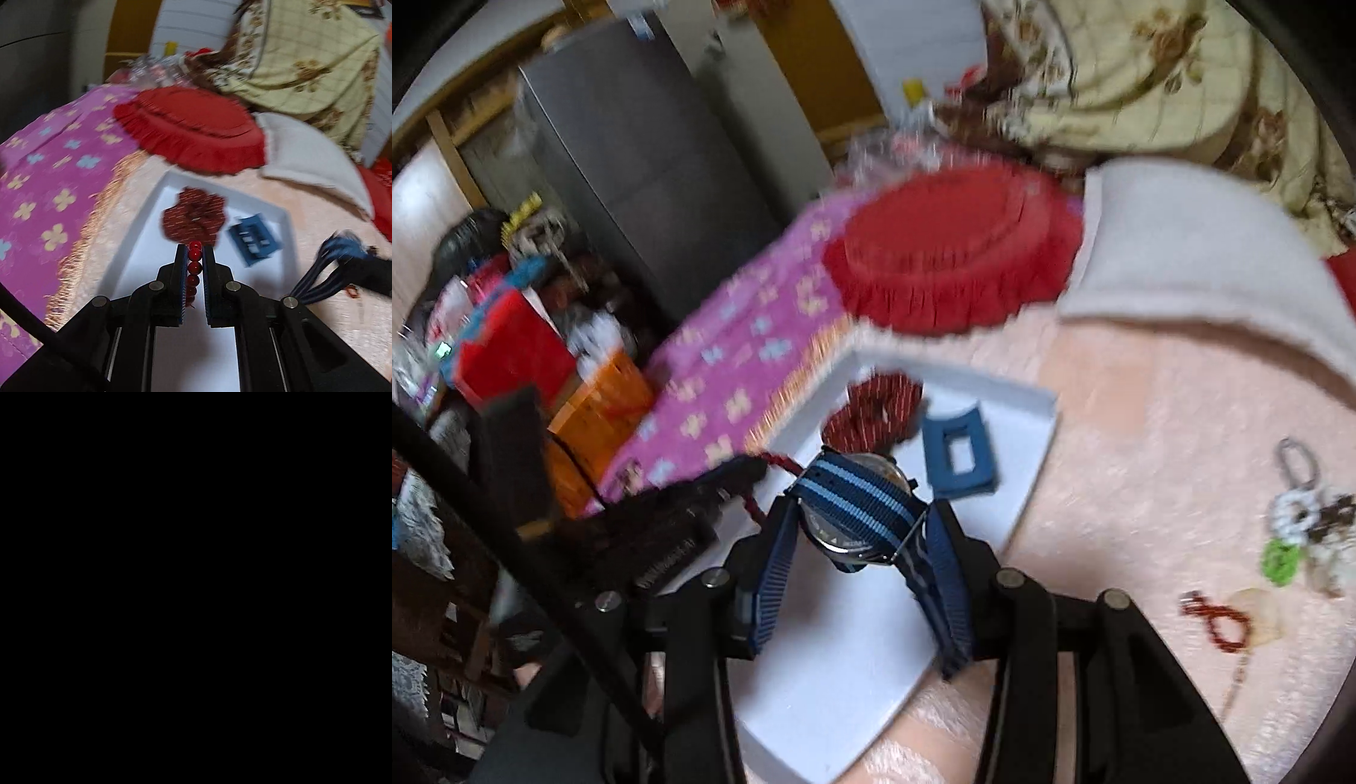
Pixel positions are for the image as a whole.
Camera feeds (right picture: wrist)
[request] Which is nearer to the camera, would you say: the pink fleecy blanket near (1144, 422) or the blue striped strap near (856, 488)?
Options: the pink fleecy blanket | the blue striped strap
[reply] the blue striped strap
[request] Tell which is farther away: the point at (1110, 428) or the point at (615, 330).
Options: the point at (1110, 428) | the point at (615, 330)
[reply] the point at (615, 330)
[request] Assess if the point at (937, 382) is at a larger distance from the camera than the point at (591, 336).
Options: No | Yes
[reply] No
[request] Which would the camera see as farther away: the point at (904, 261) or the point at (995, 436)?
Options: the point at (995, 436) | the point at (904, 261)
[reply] the point at (904, 261)
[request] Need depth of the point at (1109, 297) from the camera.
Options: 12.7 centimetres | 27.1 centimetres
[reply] 27.1 centimetres
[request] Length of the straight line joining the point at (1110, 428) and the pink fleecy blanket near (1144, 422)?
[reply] 3.2 centimetres.
